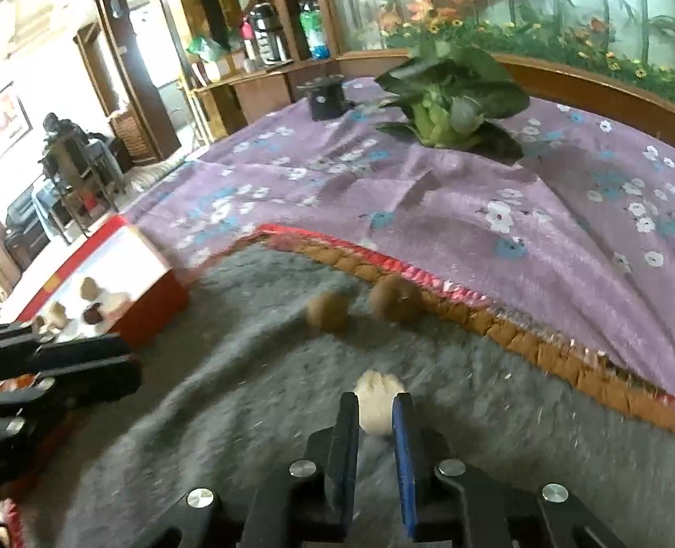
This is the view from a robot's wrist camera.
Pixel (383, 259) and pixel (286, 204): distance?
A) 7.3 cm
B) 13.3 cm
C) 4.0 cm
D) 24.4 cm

B) 13.3 cm

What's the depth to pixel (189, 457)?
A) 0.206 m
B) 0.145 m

B) 0.145 m

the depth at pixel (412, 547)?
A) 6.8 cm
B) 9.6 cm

B) 9.6 cm

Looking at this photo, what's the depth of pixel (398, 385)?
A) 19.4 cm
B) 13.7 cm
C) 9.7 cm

B) 13.7 cm

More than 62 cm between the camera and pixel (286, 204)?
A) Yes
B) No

B) No

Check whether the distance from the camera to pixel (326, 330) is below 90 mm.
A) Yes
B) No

B) No

